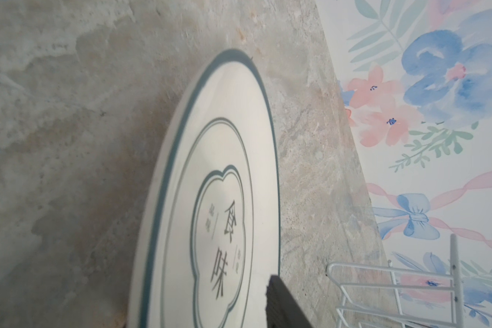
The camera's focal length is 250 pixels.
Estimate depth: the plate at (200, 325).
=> 11.5 centimeters
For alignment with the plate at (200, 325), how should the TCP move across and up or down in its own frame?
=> 0.7 centimeters left, 3.3 centimeters down
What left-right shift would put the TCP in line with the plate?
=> 0.7 centimeters left
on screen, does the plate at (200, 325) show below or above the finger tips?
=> below
